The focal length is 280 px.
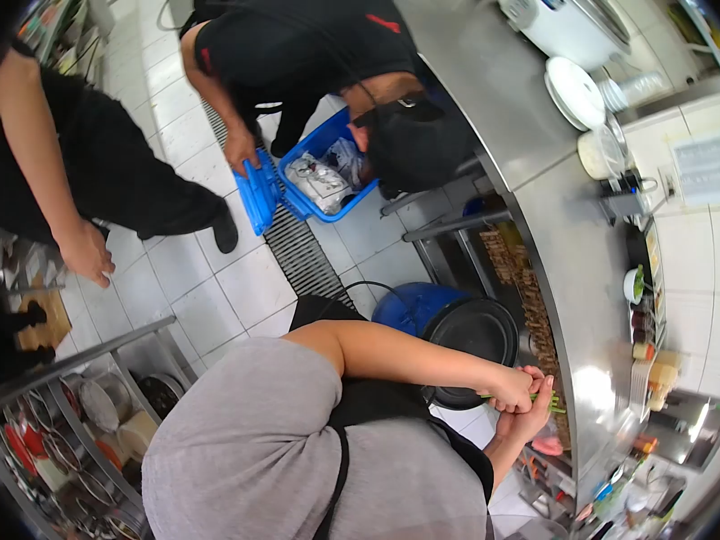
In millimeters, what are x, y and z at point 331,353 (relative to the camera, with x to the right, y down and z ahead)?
(-30, 87, 279)

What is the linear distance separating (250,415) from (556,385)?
0.895 meters

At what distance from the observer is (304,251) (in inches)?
50.59

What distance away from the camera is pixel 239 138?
546 millimetres

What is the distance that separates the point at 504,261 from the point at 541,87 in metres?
0.529

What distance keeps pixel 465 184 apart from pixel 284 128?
1020 millimetres

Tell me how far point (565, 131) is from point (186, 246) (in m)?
1.555

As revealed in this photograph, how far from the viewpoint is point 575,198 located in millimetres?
596

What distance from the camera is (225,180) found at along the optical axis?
46.84 inches

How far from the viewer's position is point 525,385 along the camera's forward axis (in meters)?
0.285

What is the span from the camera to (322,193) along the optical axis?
863 millimetres

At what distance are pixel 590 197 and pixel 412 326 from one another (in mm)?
673

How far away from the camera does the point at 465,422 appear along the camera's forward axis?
149.4 centimetres

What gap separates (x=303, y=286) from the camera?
128.7 cm

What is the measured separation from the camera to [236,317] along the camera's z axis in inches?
47.38

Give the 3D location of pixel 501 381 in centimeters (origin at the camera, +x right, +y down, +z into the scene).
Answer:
(17.3, 13.8, 28.9)

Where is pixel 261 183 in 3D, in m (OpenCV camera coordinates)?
(-0.255, -0.221, 0.658)
